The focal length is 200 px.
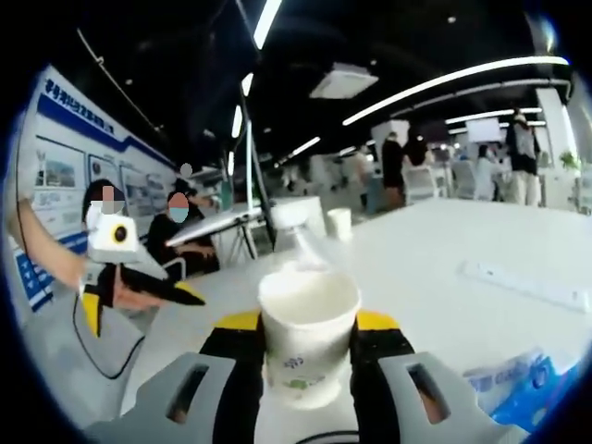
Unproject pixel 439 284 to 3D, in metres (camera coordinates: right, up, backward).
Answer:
(0.218, -0.095, -0.255)

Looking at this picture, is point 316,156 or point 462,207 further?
point 316,156

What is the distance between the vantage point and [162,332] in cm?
26.1

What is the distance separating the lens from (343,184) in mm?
4588

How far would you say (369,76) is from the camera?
7.641ft

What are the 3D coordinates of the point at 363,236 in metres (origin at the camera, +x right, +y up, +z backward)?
(0.176, -0.031, -0.579)

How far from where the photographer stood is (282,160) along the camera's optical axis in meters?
4.63

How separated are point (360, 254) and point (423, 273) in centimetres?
17.5

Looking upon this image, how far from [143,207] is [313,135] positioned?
13.211 feet

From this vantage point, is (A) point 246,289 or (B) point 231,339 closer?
(B) point 231,339

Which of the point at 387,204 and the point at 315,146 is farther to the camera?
the point at 315,146

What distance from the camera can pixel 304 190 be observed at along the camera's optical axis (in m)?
4.70

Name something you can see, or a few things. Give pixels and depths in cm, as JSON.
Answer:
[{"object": "paper cup", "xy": [308, 338], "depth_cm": 7.3}]

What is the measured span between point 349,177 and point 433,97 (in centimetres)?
283.2

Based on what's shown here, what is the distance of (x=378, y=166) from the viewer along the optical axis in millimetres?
3652

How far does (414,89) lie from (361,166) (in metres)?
2.08

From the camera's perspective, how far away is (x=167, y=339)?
241mm

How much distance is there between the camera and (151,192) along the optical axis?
2.67 m
